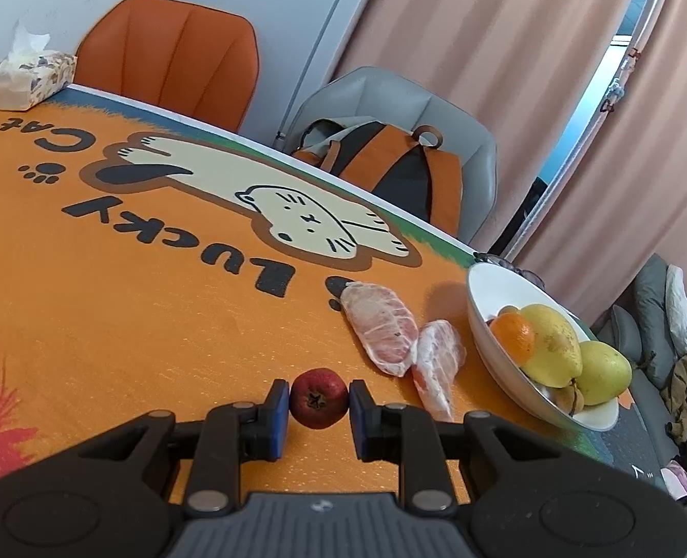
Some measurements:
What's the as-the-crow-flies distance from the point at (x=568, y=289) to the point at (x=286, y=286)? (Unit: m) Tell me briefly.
It comes to 1.882 meters.

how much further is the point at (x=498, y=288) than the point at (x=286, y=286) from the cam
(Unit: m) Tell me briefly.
0.107 meters farther.

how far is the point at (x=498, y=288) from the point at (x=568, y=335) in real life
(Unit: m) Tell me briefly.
It's about 0.107 meters.

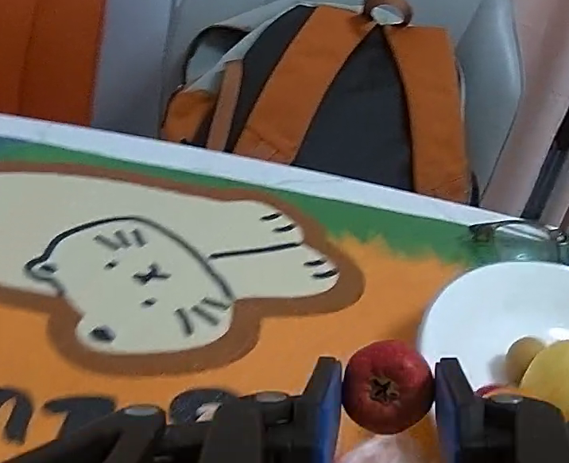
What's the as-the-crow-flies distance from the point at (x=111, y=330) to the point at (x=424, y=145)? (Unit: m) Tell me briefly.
It comes to 0.458 meters.

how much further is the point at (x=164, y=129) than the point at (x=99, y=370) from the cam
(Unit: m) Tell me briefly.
0.423 meters farther.

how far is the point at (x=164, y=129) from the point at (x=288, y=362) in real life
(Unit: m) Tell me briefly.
It's about 0.464 meters.

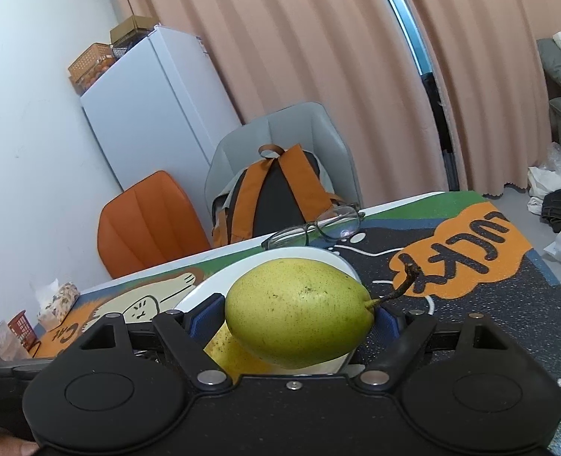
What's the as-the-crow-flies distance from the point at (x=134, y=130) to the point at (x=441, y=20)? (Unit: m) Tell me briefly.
It comes to 1.527 meters.

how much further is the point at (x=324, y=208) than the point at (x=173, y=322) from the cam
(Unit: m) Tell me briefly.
0.517 meters farther.

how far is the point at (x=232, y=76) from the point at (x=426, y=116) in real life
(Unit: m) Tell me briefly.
It's about 1.021 meters.

